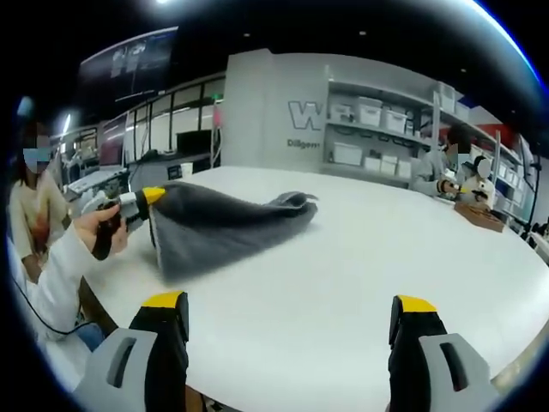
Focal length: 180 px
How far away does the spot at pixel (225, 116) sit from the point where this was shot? 8.3 feet
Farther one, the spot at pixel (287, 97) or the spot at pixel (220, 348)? the spot at pixel (287, 97)
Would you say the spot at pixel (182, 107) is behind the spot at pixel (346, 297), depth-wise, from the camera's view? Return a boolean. true
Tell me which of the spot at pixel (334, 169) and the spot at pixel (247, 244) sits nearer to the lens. the spot at pixel (247, 244)
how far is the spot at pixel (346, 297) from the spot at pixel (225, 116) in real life 10.0 feet
